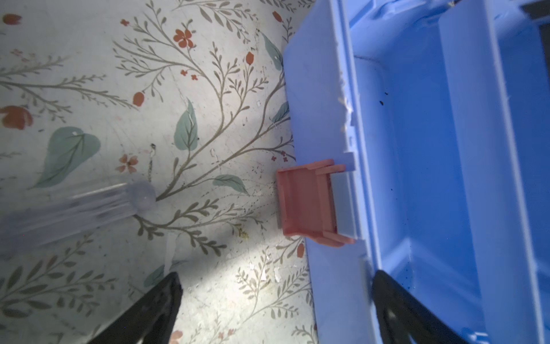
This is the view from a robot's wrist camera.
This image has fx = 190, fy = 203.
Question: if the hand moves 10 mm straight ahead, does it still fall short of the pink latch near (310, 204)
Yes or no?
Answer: Yes

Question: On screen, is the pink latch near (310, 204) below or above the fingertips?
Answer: Above

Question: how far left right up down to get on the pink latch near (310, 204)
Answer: Right by 23 mm, up by 18 mm

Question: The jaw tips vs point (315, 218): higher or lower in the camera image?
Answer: Lower

